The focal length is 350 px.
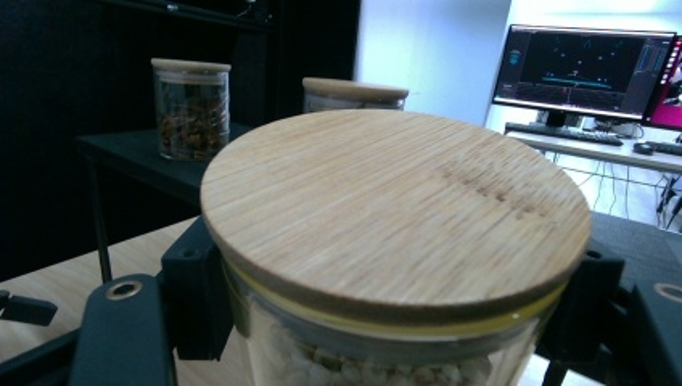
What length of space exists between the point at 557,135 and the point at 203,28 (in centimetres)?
150.3

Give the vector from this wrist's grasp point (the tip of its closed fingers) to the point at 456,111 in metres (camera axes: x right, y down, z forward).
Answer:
(0.562, -0.403, 1.608)

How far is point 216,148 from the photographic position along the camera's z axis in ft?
1.076

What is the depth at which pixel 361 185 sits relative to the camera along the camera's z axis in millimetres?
69

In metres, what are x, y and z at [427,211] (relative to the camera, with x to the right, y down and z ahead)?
(0.015, 0.003, 0.062)

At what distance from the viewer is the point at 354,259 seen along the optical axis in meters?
0.051

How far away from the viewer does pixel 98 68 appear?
1.098 m

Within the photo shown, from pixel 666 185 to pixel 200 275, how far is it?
3.528 metres

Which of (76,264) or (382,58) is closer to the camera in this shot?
(76,264)

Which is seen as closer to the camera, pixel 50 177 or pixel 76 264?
pixel 76 264

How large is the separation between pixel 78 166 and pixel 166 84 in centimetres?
109.3

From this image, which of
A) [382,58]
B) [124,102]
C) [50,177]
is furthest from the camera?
[382,58]

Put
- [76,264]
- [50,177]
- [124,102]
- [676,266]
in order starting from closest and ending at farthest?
1. [676,266]
2. [76,264]
3. [50,177]
4. [124,102]

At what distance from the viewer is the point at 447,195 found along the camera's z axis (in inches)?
2.63

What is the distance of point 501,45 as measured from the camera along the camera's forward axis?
1.563 m

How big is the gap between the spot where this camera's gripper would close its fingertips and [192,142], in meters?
0.252

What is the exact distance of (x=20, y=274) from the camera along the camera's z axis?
1093mm

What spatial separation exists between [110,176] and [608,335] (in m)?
1.443

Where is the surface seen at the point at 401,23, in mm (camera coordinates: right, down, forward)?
(303, -836, 1724)

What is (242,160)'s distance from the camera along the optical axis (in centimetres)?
7.5

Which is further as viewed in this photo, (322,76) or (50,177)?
(322,76)

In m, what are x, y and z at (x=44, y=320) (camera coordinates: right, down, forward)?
(-0.302, 0.132, 0.355)

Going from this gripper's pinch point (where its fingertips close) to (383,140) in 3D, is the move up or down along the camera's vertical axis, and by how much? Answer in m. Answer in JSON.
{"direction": "up", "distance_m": 0.019}

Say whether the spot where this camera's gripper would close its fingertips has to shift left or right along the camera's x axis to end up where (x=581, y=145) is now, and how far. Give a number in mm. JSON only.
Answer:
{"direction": "right", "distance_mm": 922}

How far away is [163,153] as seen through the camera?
0.321 metres

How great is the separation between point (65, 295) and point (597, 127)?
1957 millimetres
